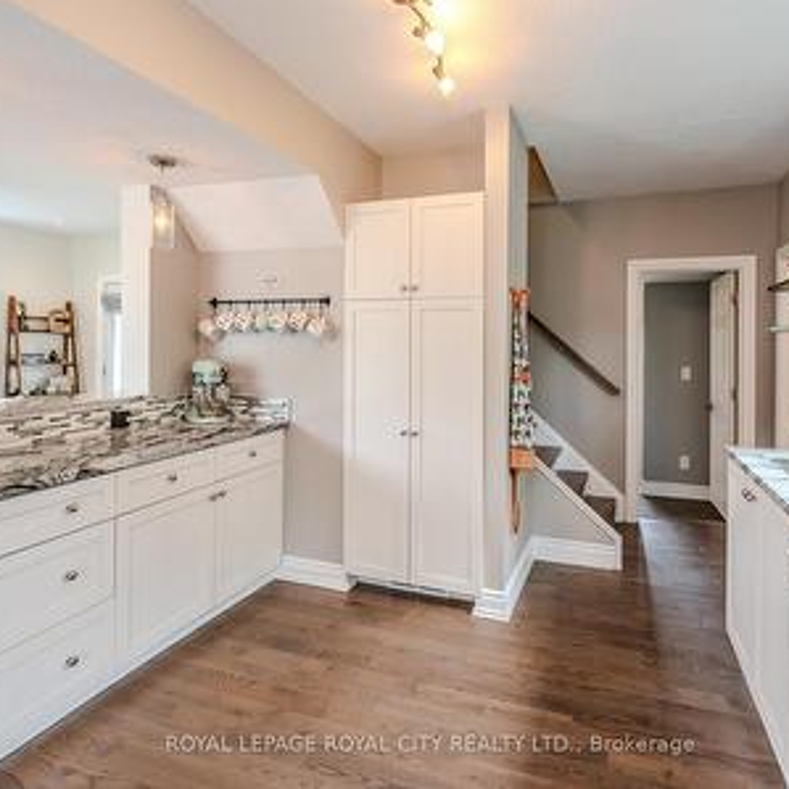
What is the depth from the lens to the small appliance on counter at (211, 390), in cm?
302.7
